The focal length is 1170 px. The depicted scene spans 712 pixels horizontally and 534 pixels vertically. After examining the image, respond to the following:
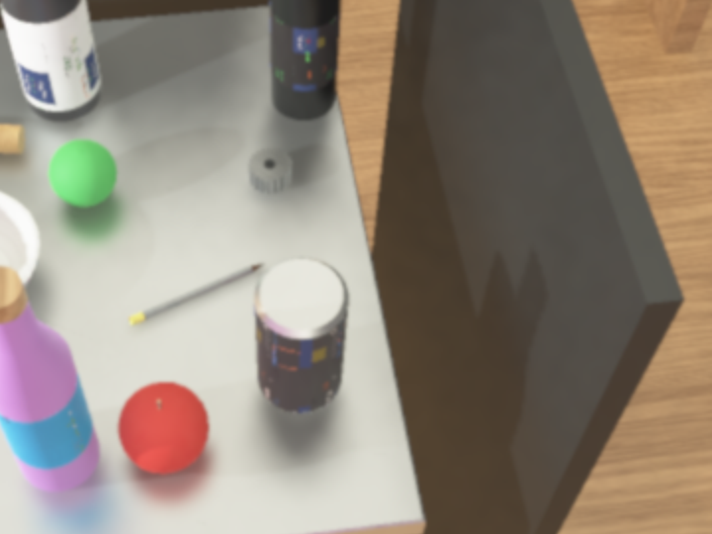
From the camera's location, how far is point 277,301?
799 millimetres

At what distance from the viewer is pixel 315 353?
809 mm

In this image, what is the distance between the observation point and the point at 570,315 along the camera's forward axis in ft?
2.400

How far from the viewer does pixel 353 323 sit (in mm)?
935

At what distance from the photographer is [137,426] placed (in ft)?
2.668

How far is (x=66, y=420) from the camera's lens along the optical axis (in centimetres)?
76.7

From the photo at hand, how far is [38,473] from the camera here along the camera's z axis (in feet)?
2.679
